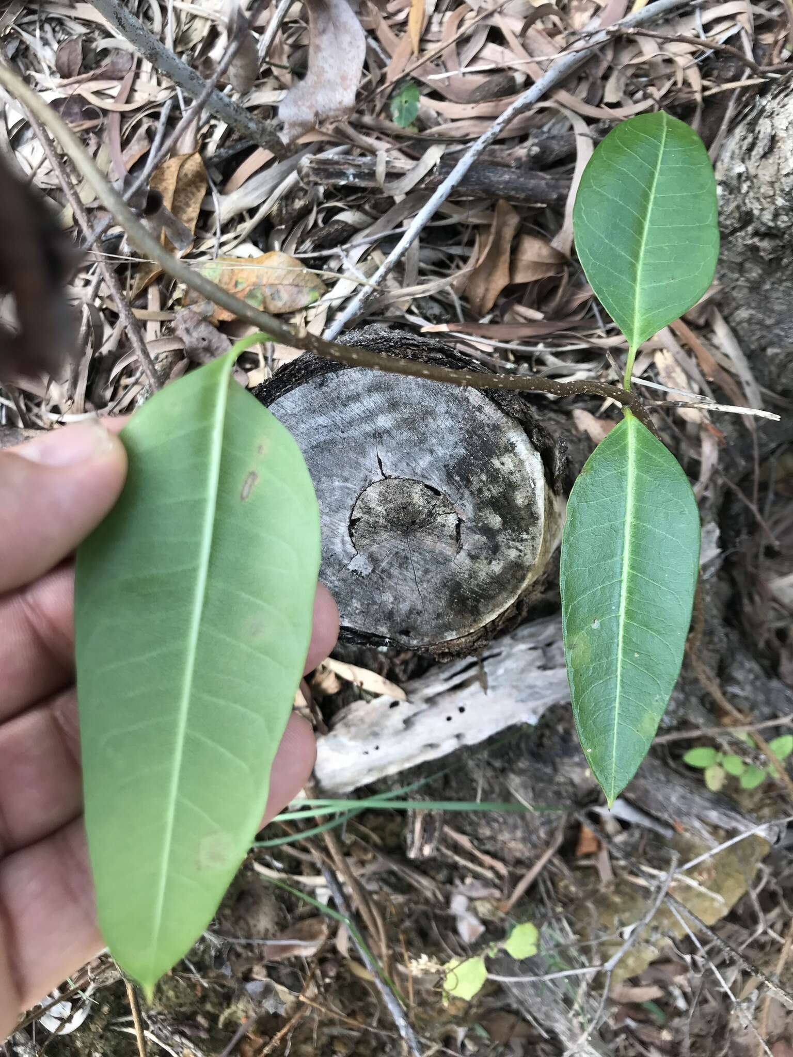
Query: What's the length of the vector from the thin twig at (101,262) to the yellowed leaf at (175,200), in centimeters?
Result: 6.4 centimeters.
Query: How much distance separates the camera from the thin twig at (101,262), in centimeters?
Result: 31.2 centimeters.
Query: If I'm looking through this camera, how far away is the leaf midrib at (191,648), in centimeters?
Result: 19.8 centimeters.
